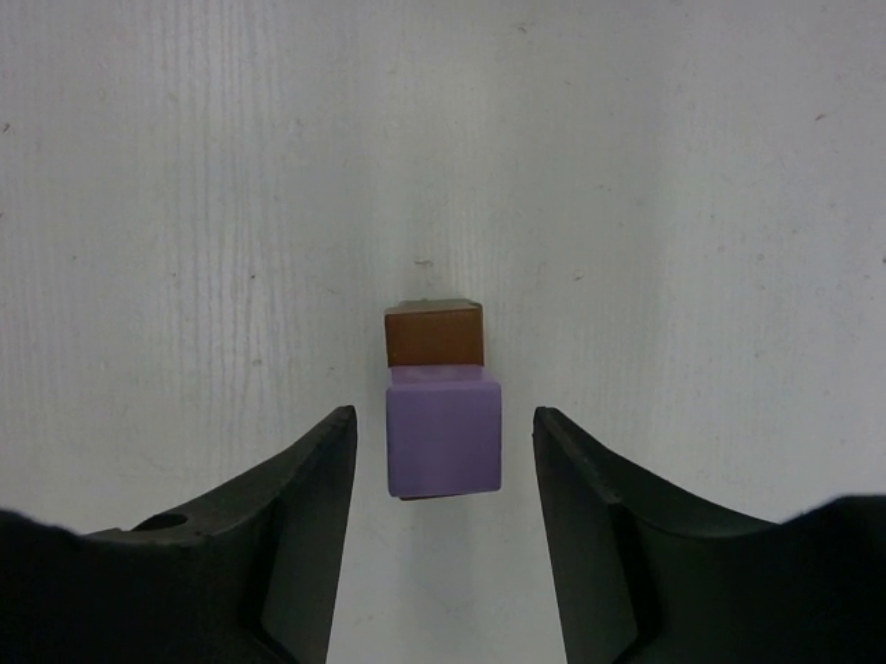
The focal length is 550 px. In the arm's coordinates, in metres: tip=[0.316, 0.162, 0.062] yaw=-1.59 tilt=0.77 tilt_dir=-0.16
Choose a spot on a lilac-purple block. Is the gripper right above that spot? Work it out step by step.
Lilac-purple block: at (445, 408)
Where the gripper would land: (449, 406)
Offset right in the picture ≈ -0.002 m
Offset up in the picture ≈ 0.000 m
Picture right, in the arm's axes = (cos(yaw), sin(yaw)) = (cos(-1.59), sin(-1.59)) = (-0.019, -1.000)
Picture up, in the arm's axes = (-sin(yaw), cos(yaw)) = (1.000, -0.019)
Move = offset right * picture right + offset up * picture up = -0.002 * (-0.019, -1.000) + 0.000 * (1.000, -0.019) = (0.000, 0.002) m
Target = tip + move = (0.316, 0.162) + (0.000, 0.002) = (0.316, 0.164) m
Length of the move = sqrt(0.000^2 + 0.002^2) = 0.002 m
Lined up (within 0.02 m)? 0.002 < 0.02, so yes
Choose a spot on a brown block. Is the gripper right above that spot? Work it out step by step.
Brown block: at (425, 331)
Where the gripper would land: (449, 406)
Offset right in the picture ≈ -0.004 m
Offset up in the picture ≈ 0.018 m
Picture right, in the arm's axes = (cos(yaw), sin(yaw)) = (cos(-1.59), sin(-1.59)) = (-0.019, -1.000)
Picture up, in the arm's axes = (-sin(yaw), cos(yaw)) = (1.000, -0.019)
Move = offset right * picture right + offset up * picture up = -0.004 * (-0.019, -1.000) + 0.018 * (1.000, -0.019) = (0.018, 0.004) m
Target = tip + move = (0.316, 0.162) + (0.018, 0.004) = (0.334, 0.166) m
Length of the move = sqrt(0.018^2 + 0.004^2) = 0.018 m
Lined up (within 0.02 m)? 0.018 < 0.02, so yes
